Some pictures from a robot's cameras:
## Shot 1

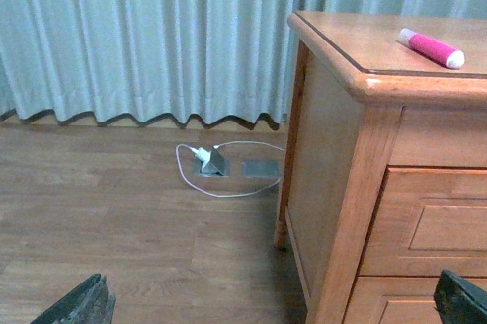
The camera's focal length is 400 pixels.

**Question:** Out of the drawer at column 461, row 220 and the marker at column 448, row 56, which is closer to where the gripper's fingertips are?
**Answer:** marker

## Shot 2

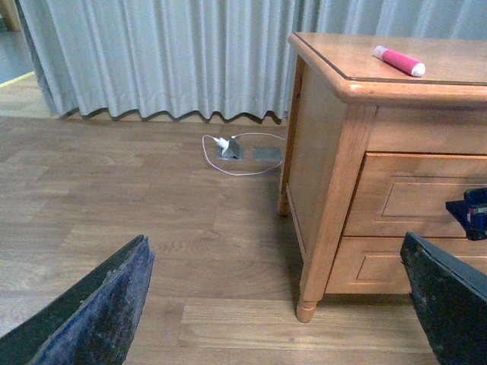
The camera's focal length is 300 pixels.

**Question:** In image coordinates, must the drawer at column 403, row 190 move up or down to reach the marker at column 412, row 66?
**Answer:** up

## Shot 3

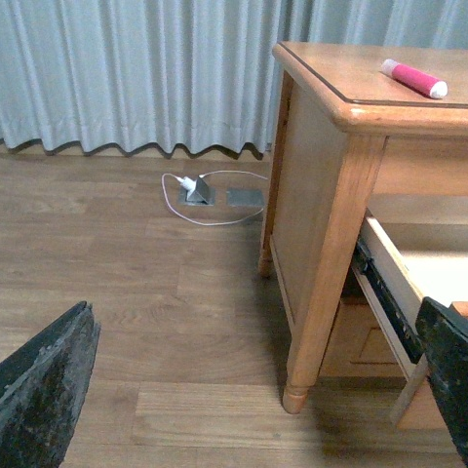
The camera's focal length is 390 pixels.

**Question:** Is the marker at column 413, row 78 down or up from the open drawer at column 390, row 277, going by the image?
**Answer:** up

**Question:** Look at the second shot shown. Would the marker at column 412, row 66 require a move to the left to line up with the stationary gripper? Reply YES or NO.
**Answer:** YES.

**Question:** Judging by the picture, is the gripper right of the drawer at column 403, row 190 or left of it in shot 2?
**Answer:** left

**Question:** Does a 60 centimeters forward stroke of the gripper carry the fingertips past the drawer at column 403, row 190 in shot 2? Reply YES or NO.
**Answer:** YES.

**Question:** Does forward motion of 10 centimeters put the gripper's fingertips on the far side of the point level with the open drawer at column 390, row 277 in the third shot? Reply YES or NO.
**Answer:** NO.

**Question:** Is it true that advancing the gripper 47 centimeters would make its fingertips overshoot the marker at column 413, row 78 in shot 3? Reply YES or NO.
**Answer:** YES.

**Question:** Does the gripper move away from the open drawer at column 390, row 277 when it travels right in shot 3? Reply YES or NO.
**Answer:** NO.

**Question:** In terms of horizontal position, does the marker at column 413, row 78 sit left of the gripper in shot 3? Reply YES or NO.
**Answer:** NO.

